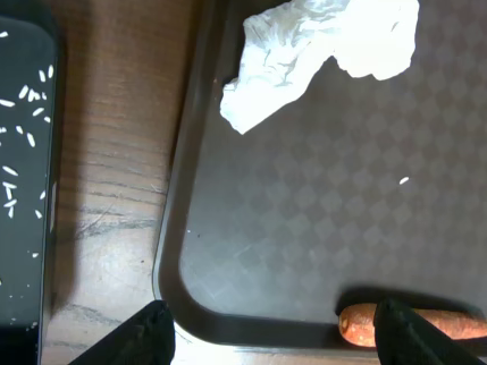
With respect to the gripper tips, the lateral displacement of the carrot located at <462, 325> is 13.6 cm to the right.
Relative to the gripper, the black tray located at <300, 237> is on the right.
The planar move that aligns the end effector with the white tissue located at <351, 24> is 3.9 cm to the right and 6.6 cm up.
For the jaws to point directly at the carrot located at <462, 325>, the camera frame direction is down.
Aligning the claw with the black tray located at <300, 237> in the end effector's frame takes 1.9 cm to the right and 5.7 cm down.
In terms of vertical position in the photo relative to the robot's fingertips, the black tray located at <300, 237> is further up.
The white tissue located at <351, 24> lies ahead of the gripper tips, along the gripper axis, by 12.4 cm.
